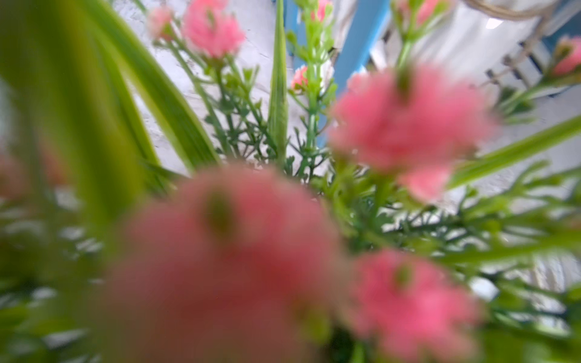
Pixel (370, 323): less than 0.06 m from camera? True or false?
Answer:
True
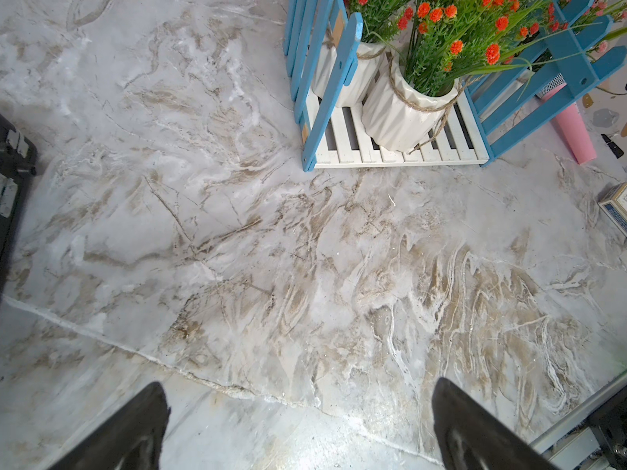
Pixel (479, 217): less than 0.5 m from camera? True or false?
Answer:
True
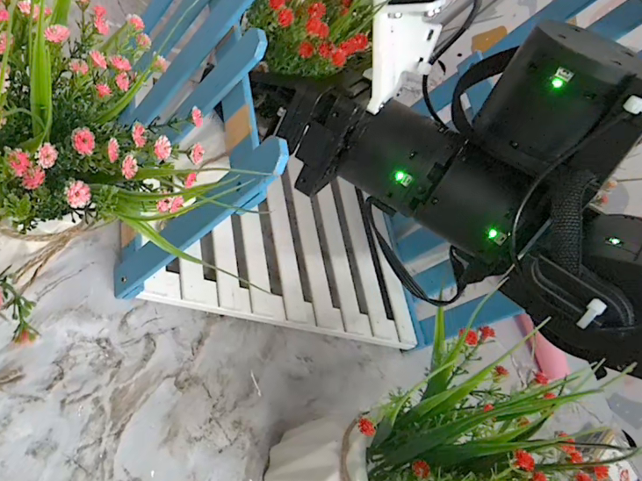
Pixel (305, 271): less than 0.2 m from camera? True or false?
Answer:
False
